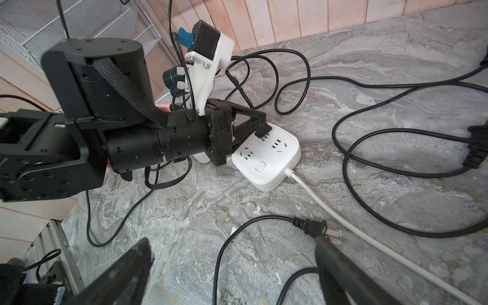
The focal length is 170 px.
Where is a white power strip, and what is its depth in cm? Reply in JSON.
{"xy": [266, 164], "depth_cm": 26.9}
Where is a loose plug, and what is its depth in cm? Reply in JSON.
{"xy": [314, 228], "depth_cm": 20.3}
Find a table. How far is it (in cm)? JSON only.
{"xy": [369, 107], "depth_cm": 27.0}
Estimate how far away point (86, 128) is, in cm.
15.6
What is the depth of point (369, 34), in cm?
35.6
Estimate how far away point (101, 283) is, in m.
0.060
